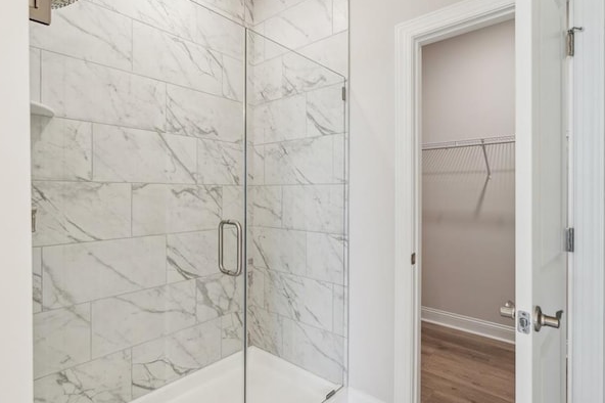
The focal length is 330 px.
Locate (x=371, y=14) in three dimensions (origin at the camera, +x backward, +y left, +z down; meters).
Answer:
(-1.84, -0.38, -1.03)

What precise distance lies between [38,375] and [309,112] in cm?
175

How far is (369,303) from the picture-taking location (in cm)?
187

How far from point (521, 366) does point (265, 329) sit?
1.23 meters

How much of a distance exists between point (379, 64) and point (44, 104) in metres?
1.60

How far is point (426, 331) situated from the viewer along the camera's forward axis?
308 cm

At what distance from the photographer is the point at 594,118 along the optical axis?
124 centimetres

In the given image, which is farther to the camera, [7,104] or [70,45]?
[70,45]

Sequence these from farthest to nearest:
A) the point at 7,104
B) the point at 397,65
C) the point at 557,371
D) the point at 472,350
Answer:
the point at 472,350, the point at 397,65, the point at 557,371, the point at 7,104

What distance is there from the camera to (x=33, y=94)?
1349 mm

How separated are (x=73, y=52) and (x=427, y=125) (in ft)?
9.44

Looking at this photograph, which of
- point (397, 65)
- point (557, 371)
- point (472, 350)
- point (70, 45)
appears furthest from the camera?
point (472, 350)

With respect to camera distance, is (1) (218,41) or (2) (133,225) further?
(1) (218,41)

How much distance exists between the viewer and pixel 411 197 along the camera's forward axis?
1.70m

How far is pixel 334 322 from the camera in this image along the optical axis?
1951mm

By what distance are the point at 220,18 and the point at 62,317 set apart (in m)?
1.82

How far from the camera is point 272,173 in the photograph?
176 cm

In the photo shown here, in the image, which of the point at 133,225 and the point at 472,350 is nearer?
the point at 133,225

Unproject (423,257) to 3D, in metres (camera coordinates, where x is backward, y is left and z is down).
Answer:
(-3.34, -1.20, 0.55)

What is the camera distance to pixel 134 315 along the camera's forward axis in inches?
67.8

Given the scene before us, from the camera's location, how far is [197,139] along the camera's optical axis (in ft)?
6.33

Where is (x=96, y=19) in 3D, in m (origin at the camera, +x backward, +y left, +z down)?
(-1.53, 0.96, -0.85)

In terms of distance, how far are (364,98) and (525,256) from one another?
4.07 ft
